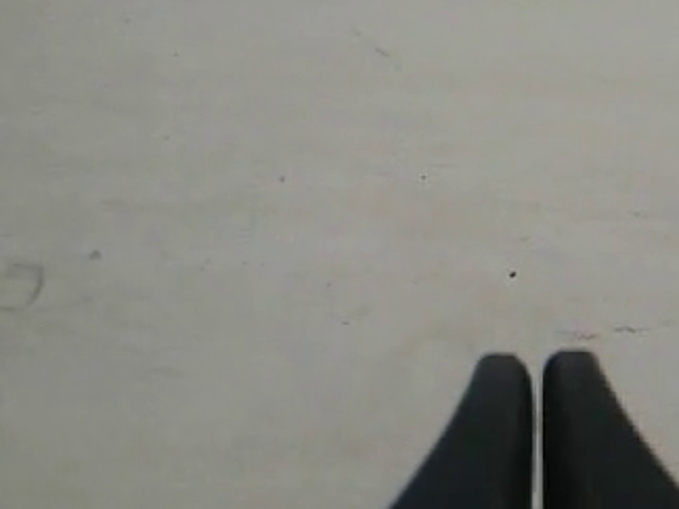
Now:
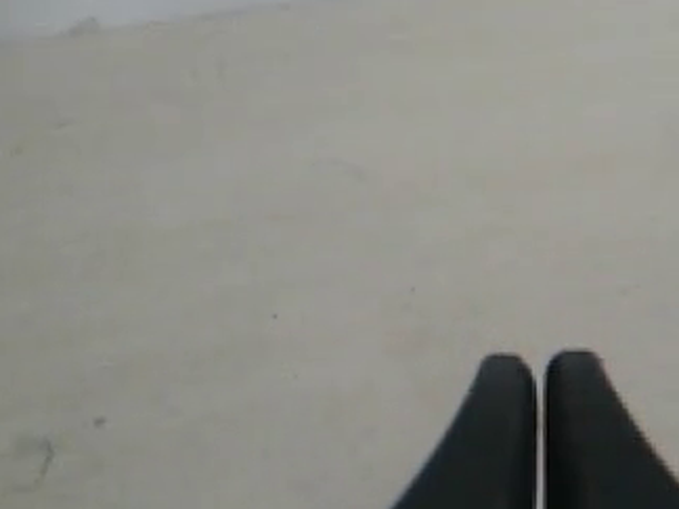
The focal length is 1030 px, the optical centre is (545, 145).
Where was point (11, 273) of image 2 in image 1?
[17, 91]
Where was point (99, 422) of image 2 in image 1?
[94, 255]
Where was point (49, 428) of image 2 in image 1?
[42, 253]
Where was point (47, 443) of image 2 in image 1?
[39, 267]
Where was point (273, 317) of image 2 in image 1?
[282, 181]
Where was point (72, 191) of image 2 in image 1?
[87, 19]
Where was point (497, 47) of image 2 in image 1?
out of view
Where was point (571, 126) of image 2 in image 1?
[605, 41]
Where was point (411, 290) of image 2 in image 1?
[425, 178]
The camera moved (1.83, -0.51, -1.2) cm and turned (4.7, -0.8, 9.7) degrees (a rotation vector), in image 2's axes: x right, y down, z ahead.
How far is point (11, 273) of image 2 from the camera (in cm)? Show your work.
In image 1: (17, 91)
Lens distortion: small
Corrected for the turn = (17, 91) rotated by (-4.7, 0.8, -9.7) degrees = (39, 263)
Parallax in x = 39 - 11 = 28 px
Pixels from centre = 39 - 545 = -506 px
Depth = (focal length · move right - pixels from centre · move ahead) / parallax = (1030 · 1.83 - (-506) · (-1.2)) / 28 = (1884.9 - 607.2) / 28 = 1277.7 / 28 = 45.6 cm
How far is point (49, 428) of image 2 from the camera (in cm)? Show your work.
In image 1: (42, 253)
Lens distortion: small
Corrected for the turn = (42, 253) rotated by (-4.7, 0.8, -9.7) degrees = (85, 421)
Parallax in x = 85 - 49 = 36 px
Pixels from centre = 85 - 545 = -460 px
Depth = (focal length · move right - pixels from centre · move ahead) / parallax = (1030 · 1.83 - (-460) · (-1.2)) / 36 = (1884.9 - 552) / 36 = 1332.9 / 36 = 37.0 cm
